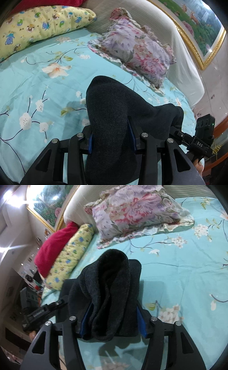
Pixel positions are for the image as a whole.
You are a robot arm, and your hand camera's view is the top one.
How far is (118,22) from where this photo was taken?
0.304 m

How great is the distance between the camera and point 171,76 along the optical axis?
0.504 meters

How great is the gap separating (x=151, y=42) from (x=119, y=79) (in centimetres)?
25.9

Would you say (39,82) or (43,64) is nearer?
(39,82)

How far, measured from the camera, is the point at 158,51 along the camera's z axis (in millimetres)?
346

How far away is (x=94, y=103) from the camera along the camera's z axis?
107 mm

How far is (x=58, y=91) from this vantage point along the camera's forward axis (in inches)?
6.06

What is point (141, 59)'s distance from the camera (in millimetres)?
345

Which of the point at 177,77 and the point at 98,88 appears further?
the point at 177,77

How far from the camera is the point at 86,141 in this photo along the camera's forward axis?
72 millimetres

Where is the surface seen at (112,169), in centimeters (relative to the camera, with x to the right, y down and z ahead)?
(0.1, 7.9, 6.8)

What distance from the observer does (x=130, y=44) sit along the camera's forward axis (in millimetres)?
321

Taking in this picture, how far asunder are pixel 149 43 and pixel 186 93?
59.2 cm

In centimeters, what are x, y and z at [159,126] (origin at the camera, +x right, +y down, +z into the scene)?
(8.1, 5.2, 12.6)

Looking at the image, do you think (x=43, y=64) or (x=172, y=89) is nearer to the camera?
(x=43, y=64)

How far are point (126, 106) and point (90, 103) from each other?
0.050 metres
